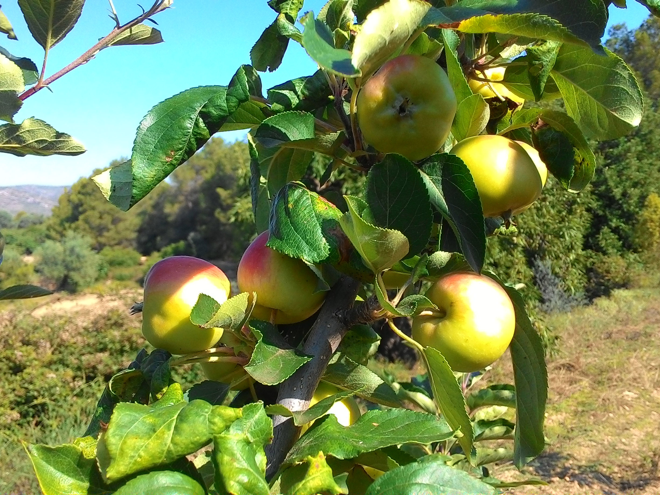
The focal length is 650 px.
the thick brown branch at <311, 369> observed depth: 43.6 cm
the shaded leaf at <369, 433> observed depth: 38.3 cm
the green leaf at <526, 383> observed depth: 47.1 cm
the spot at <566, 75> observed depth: 43.1 cm
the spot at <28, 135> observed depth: 61.8 cm
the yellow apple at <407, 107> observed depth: 40.0 cm
